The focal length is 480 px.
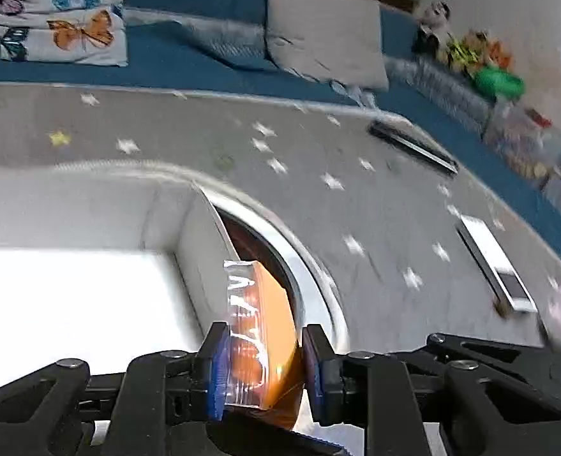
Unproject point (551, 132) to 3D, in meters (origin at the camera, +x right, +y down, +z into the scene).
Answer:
(1.214, -0.421, 1.840)

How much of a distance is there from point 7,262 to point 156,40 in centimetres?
162.3

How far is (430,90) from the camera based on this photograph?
7.675 feet

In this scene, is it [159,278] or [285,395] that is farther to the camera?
[159,278]

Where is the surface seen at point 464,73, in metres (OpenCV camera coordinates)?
(0.972, -0.808, 2.275)

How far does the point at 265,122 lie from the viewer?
65.4cm

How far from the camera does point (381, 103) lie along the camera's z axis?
6.603 feet

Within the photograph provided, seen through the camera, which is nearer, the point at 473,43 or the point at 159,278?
the point at 159,278

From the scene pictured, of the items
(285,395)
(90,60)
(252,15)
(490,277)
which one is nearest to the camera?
(285,395)

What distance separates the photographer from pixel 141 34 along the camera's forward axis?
1.695 meters

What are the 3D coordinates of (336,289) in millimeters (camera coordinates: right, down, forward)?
(50, 55, 424)

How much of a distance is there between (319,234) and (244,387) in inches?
13.98

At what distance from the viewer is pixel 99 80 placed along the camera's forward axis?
52.39 inches

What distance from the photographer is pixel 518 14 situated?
6.702 ft

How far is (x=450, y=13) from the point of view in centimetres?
239.0

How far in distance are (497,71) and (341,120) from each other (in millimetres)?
1810

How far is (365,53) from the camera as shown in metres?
2.092

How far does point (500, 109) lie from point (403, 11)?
3.445ft

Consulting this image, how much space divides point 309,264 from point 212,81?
130.0cm

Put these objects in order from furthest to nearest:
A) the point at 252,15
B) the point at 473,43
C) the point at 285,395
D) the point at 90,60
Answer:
the point at 473,43
the point at 252,15
the point at 90,60
the point at 285,395

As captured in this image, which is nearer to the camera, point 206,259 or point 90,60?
point 206,259

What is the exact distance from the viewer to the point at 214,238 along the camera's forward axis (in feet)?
1.076

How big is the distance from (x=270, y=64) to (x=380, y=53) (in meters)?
0.578
